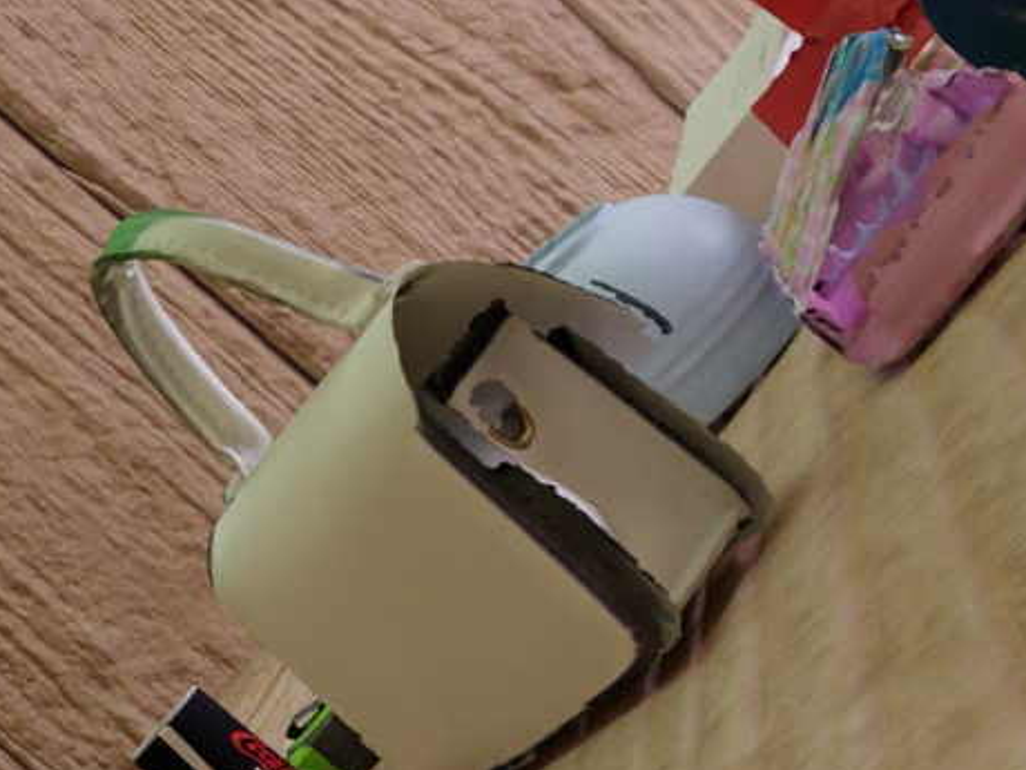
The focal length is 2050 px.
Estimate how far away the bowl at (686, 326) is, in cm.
76.5
